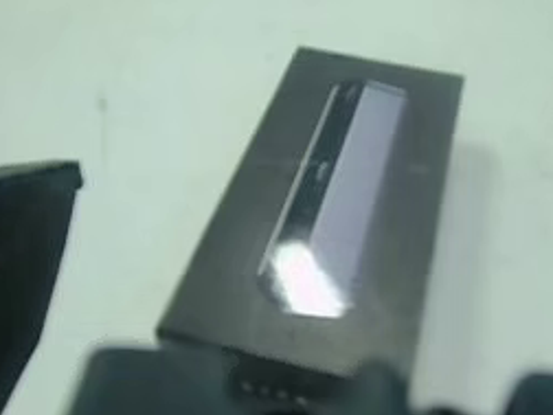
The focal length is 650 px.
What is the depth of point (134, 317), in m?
0.17
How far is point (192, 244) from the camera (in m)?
0.18
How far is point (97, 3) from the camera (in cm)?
26.5
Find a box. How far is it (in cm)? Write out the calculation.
Pixel: (306, 277)
Edge pixels: (216, 209), (432, 250)
Size in pixels = √((432 - 216)² + (250 - 209)²) = 220 px
True size ≈ 5.3 cm
Distance = focal length · true size / size in pixels = 650 · 5.3 / 220 = 15.7 cm
